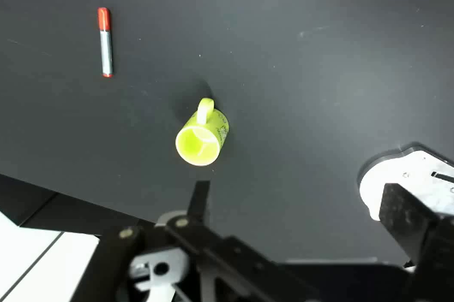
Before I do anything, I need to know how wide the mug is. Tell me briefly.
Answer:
Maybe 7.9 centimeters.
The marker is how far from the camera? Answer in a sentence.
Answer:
The camera is 63.9 centimeters from the marker.
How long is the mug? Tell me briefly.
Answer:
Approximately 12.3 centimeters.
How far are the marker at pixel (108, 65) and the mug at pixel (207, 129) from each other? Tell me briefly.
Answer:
Somewhere around 25.2 centimeters.
